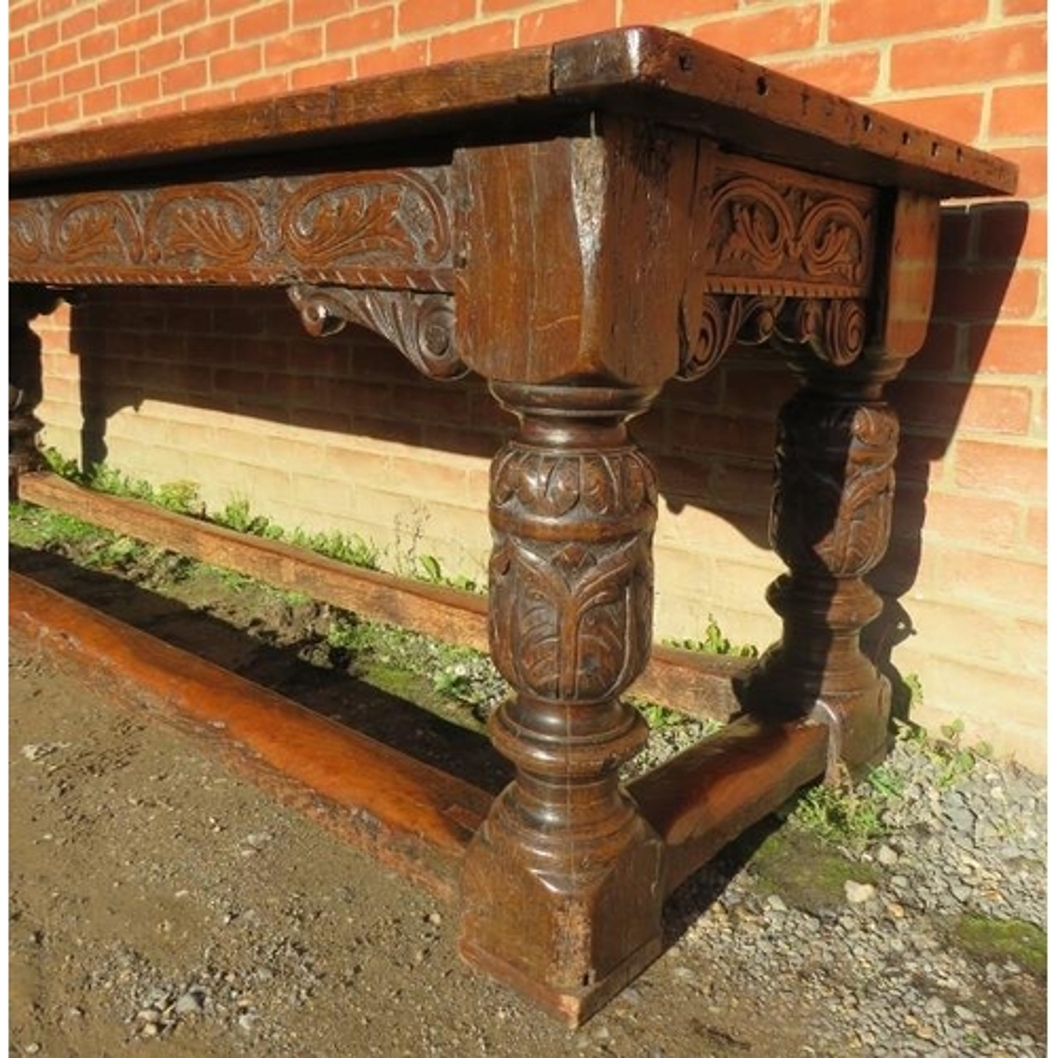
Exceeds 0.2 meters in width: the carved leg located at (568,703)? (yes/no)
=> No
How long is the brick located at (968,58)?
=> 0.2 meters
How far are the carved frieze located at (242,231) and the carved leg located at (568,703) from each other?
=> 0.6 meters
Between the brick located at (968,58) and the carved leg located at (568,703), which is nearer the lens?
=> The carved leg
